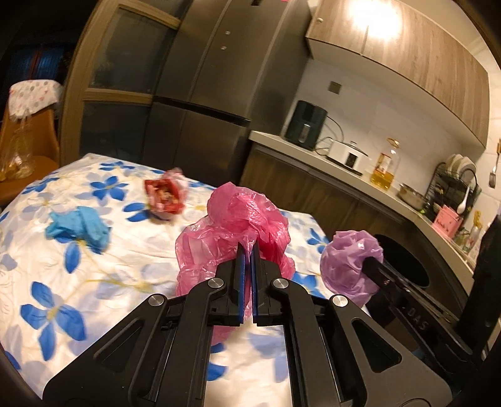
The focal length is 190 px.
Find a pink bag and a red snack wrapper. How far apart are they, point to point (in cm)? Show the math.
Pink bag: at (244, 216), depth ≈ 12.6 cm
Red snack wrapper: at (164, 195), depth ≈ 30.9 cm
Gap in the image plane ≈ 14.4 cm
Depth gap = 30.9 - 12.6 = 18.3 cm
Distance = sqrt(gap in the image plane^2 + depth gap^2) = sqrt(14.4^2 + 18.3^2) = 23.3 cm
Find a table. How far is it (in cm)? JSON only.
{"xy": [103, 275], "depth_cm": 16.6}
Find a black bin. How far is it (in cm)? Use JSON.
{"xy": [404, 262], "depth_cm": 41.4}
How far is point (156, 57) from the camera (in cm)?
92.1
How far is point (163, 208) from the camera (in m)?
0.294
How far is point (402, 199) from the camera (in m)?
1.006
